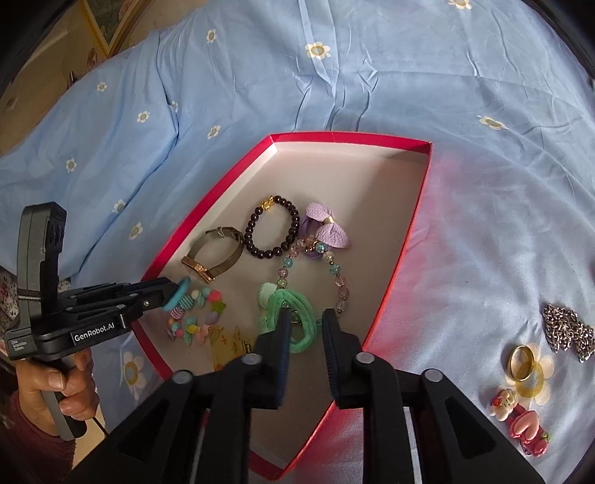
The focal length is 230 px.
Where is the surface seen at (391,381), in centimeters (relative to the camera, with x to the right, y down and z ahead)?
(2.9, 4.1, 6.3)

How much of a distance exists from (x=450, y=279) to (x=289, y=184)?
184 mm

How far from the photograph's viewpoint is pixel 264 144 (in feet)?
0.91

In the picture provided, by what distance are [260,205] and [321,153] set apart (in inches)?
3.96

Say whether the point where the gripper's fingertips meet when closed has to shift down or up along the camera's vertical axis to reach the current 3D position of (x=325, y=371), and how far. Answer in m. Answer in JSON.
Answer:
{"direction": "down", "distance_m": 0.032}

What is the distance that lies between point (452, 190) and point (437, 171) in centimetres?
3.0

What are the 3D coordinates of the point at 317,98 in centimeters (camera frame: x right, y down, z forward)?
(2.8, -29.1, 35.2)

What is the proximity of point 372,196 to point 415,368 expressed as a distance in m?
0.14

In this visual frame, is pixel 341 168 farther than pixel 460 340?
Yes

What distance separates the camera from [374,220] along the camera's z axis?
0.18m

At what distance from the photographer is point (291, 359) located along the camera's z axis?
5.26 inches

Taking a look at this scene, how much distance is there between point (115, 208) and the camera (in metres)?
0.49

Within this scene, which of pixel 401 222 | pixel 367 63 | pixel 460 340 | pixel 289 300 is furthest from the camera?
pixel 367 63

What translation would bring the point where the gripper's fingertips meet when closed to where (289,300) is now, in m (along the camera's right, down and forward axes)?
(-0.010, -0.008, 0.017)

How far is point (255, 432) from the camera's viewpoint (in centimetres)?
10.9

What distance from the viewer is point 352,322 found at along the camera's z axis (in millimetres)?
136

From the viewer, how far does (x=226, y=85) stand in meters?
0.43

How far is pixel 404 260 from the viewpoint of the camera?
15.0 cm

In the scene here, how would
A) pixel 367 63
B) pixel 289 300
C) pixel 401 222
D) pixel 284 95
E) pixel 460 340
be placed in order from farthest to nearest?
1. pixel 284 95
2. pixel 367 63
3. pixel 401 222
4. pixel 289 300
5. pixel 460 340

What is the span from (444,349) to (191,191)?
15.35 inches

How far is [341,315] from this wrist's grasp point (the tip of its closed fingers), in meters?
0.03

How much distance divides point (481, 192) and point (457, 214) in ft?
0.13

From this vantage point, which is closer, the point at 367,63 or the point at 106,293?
the point at 106,293

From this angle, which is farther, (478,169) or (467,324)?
(478,169)

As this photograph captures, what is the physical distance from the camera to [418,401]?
61 mm

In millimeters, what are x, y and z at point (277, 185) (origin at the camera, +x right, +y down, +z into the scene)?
(-27, -78, 246)

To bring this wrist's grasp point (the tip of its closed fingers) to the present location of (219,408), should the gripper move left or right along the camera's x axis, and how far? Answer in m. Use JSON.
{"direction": "left", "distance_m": 0.025}
